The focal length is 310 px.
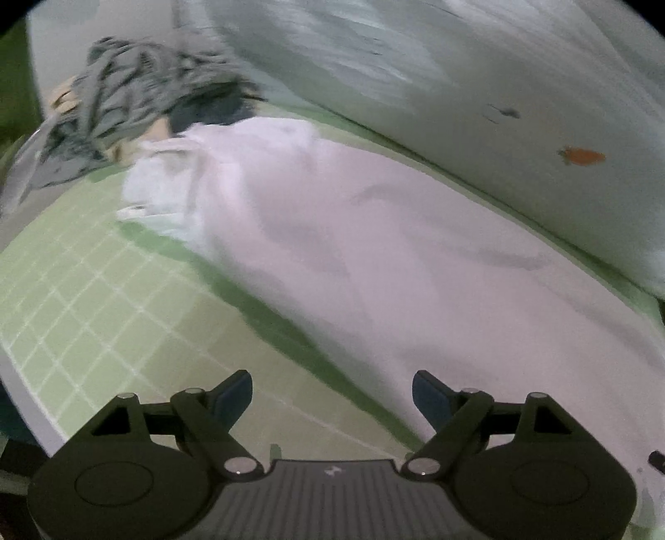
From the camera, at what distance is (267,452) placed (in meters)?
0.197

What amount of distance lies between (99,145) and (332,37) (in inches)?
15.65

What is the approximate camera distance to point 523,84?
27.1cm

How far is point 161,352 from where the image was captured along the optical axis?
0.225 metres

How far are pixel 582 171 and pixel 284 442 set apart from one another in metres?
0.501

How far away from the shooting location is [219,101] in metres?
0.424

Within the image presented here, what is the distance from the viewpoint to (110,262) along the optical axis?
0.264 meters

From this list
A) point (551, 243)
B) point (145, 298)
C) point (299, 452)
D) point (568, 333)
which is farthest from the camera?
point (551, 243)

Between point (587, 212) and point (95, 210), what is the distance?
0.715m

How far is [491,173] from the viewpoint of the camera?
414 millimetres

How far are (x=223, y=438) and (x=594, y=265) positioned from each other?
62.0 centimetres

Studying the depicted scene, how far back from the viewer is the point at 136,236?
0.285 metres

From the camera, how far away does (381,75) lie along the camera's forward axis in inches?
15.00

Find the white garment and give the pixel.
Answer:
[374,265]

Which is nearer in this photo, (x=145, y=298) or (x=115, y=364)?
(x=115, y=364)

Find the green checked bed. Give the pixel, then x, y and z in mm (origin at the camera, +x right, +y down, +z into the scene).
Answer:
(83,299), at (-249, -2, 236)

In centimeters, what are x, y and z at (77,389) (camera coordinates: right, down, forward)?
(-21.4, 7.4, 18.6)

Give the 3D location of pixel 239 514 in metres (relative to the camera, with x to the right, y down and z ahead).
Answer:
(-0.017, 0.038, 0.045)

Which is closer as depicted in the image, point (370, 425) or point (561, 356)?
point (370, 425)
